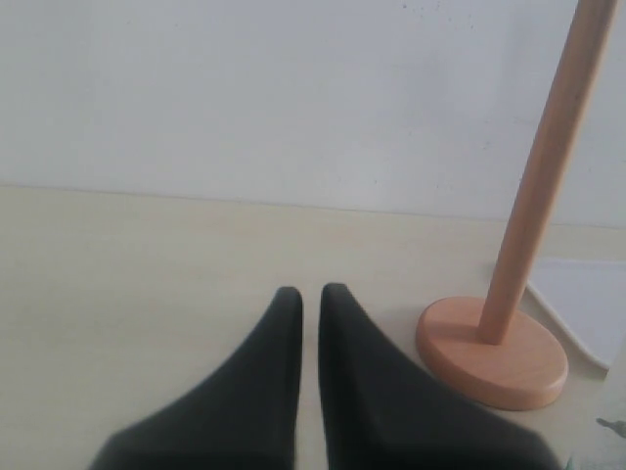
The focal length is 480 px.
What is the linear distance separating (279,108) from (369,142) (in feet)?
0.440

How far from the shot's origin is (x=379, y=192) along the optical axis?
710mm

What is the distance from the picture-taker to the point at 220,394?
0.069m

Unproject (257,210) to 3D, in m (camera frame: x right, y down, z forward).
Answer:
(-0.077, -0.005, 0.695)

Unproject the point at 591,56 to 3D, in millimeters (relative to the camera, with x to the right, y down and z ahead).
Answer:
(188, -105, 327)

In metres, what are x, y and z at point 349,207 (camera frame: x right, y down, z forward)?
(0.058, -0.009, 0.720)

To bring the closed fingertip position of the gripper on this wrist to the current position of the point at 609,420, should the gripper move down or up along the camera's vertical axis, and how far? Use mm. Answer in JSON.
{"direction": "down", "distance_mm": 65}

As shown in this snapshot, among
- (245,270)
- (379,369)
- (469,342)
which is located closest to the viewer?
(379,369)

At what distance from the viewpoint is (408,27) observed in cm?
61.1

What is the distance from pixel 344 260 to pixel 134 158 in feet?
1.096

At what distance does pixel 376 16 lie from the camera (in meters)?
0.604

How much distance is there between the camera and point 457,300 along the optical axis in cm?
48.8

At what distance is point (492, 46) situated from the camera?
0.623 metres

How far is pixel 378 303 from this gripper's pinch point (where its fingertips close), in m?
0.400

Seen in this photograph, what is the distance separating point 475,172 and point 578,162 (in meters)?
0.145

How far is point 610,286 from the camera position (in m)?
0.574

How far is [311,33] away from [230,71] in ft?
0.380

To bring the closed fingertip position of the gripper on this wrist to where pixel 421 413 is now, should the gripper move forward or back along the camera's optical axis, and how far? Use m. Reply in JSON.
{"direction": "back", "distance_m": 0.057}

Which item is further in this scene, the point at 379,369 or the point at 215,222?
the point at 215,222

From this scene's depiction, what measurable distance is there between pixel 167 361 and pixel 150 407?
0.161 ft

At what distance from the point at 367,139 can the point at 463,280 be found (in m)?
0.234

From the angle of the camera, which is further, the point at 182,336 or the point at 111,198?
the point at 111,198

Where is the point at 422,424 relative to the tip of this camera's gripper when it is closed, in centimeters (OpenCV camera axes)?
(1.2, -0.6, -6.1)

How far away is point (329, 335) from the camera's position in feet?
0.314

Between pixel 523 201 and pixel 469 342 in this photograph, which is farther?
pixel 469 342

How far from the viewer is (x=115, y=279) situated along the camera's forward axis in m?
0.506

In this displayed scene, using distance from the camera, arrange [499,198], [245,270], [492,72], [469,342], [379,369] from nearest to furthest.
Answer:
[379,369] → [469,342] → [245,270] → [492,72] → [499,198]
